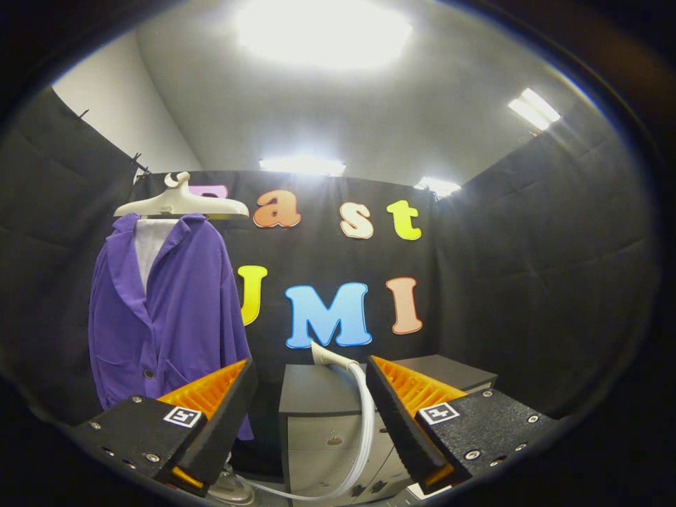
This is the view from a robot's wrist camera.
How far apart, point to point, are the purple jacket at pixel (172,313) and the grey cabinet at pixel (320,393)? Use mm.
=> Approximately 366mm.
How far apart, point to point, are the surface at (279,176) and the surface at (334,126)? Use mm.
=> Approximately 1534mm.
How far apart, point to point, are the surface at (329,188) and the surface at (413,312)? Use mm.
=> Approximately 814mm.
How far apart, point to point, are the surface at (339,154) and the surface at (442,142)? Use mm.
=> Approximately 1317mm.
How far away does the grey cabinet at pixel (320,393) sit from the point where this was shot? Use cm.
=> Approximately 42.1cm.
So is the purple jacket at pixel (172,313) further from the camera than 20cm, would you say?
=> Yep.
